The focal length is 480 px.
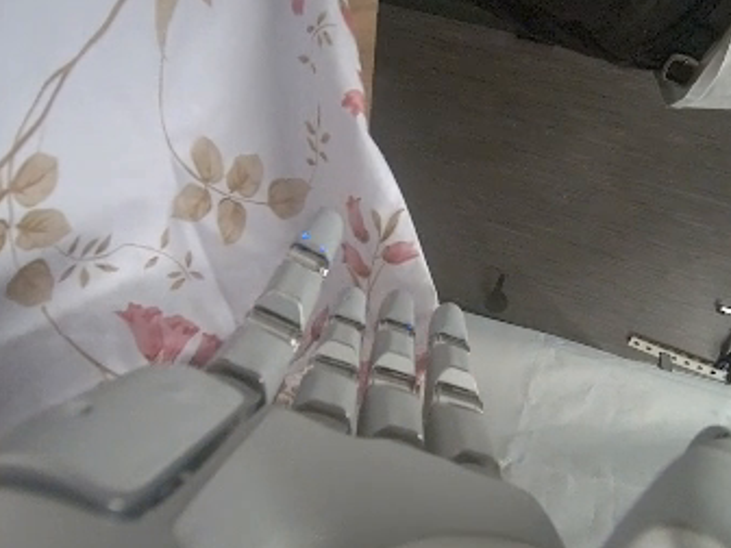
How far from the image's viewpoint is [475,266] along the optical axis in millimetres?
1830

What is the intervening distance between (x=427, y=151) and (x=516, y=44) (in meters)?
0.42

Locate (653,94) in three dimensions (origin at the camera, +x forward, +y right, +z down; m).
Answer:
(1.385, 0.859, -0.492)

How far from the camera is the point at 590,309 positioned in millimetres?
1701

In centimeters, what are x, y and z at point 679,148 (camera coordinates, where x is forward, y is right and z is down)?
(140.1, 96.4, -35.5)

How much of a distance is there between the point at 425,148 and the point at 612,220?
2.238ft

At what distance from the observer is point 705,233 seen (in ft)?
4.74

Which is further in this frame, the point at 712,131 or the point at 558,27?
the point at 712,131

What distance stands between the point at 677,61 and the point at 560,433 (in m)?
0.58

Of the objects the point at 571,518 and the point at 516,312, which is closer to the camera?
the point at 571,518

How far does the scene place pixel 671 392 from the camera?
631 millimetres

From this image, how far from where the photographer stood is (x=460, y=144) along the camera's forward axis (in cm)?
167.3

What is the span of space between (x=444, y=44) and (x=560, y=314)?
95.7cm

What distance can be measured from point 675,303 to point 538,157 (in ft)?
2.22

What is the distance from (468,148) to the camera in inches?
65.61

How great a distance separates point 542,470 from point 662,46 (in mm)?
648

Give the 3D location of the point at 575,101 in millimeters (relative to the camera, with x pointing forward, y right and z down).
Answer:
(1479, 656, -493)

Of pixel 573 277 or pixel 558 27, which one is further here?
pixel 573 277

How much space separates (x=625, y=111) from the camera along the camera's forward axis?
1.43 meters

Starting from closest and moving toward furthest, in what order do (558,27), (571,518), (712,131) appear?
(571,518) → (558,27) → (712,131)

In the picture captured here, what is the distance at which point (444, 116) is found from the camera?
166.0 centimetres

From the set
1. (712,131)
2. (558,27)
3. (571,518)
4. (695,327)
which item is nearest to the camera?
(571,518)

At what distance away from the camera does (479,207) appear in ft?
5.67
